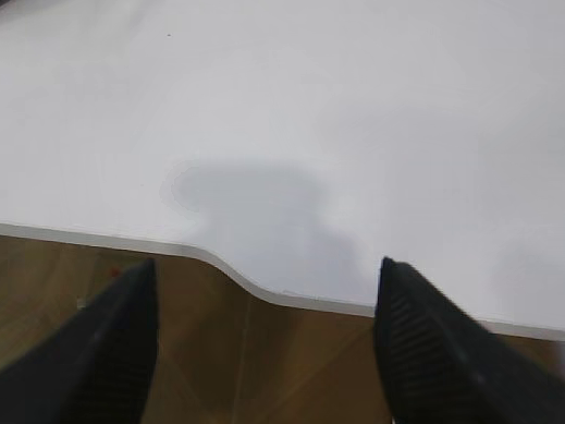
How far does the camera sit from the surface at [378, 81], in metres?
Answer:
0.430 metres
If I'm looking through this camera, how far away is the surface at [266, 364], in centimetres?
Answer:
116.1 centimetres
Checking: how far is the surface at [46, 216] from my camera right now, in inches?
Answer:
13.6 inches
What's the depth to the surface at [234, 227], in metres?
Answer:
0.354 metres
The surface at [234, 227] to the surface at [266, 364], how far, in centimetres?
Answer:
86.7 centimetres
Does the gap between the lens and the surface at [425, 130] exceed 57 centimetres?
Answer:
Nope
